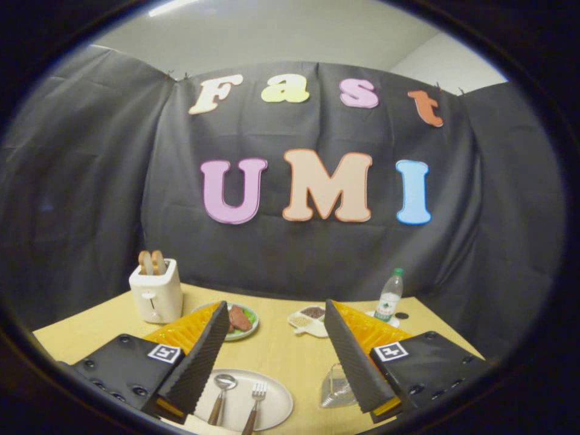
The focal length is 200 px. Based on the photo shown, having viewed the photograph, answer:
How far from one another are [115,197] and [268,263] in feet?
2.98

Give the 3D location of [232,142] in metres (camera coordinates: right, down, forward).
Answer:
(-0.260, -0.399, 0.824)

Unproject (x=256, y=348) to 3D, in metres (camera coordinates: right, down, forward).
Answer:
(-0.083, 0.391, 0.401)

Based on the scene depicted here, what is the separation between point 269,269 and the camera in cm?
80.2

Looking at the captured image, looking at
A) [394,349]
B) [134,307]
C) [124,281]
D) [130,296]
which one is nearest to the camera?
[394,349]

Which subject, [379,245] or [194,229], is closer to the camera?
[379,245]

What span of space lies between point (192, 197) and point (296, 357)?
83.6cm

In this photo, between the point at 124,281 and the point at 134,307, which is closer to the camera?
the point at 134,307

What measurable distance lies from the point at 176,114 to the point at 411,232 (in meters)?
1.39

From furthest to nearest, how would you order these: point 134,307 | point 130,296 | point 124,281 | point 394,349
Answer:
point 124,281
point 130,296
point 134,307
point 394,349

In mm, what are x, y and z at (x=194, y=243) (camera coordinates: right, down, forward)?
(-442, 134, 841)

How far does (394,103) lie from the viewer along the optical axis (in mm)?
727

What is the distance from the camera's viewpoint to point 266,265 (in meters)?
0.80

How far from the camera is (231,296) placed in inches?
27.57

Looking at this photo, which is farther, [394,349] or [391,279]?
[391,279]

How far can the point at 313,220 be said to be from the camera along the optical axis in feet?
2.55

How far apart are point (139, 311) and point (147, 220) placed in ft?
2.16

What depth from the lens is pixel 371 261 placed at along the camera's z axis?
2.450 ft

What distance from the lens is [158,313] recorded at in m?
0.42

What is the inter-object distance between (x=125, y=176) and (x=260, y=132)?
0.78m

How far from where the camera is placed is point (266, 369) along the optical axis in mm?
321

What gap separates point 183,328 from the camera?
8.7cm

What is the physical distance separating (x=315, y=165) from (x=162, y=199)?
2.535 feet
